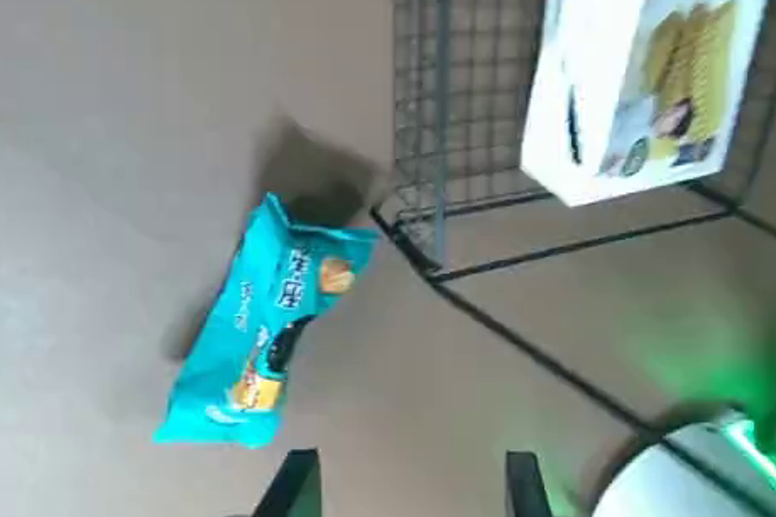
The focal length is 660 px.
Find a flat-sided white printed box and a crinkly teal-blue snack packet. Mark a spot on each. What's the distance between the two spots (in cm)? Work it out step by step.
Flat-sided white printed box: pixel (670, 63), depth ≈ 26.5 cm
Crinkly teal-blue snack packet: pixel (256, 331), depth ≈ 26.2 cm
Difference in the image plane ≈ 19.9 cm
Depth difference = 26.5 − 26.2 = 0.3 cm
Total distance = √(difference in the image plane² + depth difference²) = √(19.9² + 0.3²) = 19.9 cm
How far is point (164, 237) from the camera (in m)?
0.265
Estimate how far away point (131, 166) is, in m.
0.245
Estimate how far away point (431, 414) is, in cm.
39.0
